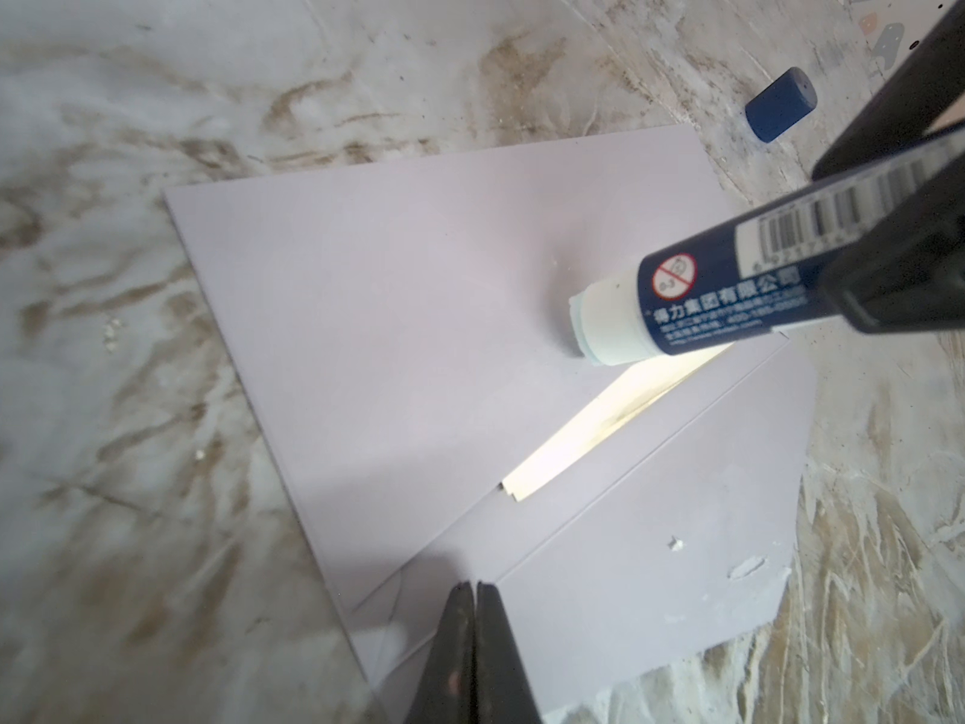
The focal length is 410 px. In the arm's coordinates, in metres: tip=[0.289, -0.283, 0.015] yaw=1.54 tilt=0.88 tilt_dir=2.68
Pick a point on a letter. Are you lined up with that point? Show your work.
Letter: pixel (584, 439)
Going straight down, the gripper lands at: (463, 612)
Offset right in the image: about 0.040 m
Offset up in the image: about 0.041 m
Image right, in the arm's axes = (cos(yaw), sin(yaw)) = (cos(1.54), sin(1.54)) = (0.031, 1.000)
Image up, in the arm's axes = (-sin(yaw), cos(yaw)) = (-1.000, 0.031)
Move = offset right * image right + offset up * image up = 0.040 * (0.031, 1.000) + 0.041 * (-1.000, 0.031) = (-0.040, 0.041) m
New position = tip + move = (0.289, -0.283) + (-0.040, 0.041) = (0.249, -0.242) m
Distance to move = sqrt((-0.040)^2 + 0.041^2) = 0.057 m
Lined up (within 0.02 m)? 0.057 >= 0.02, so no
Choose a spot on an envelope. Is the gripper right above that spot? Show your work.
Envelope: pixel (408, 314)
Going straight down, the gripper lands at: (463, 612)
Offset right in the image: about -0.019 m
Offset up in the image: about 0.068 m
Image right, in the arm's axes = (cos(yaw), sin(yaw)) = (cos(1.54), sin(1.54)) = (0.031, 1.000)
Image up, in the arm's axes = (-sin(yaw), cos(yaw)) = (-1.000, 0.031)
Move = offset right * image right + offset up * image up = -0.019 * (0.031, 1.000) + 0.068 * (-1.000, 0.031) = (-0.069, -0.017) m
New position = tip + move = (0.289, -0.283) + (-0.069, -0.017) = (0.220, -0.300) m
Distance to move = sqrt((-0.069)^2 + (-0.017)^2) = 0.071 m
Lined up (within 0.02 m)? 0.071 >= 0.02, so no
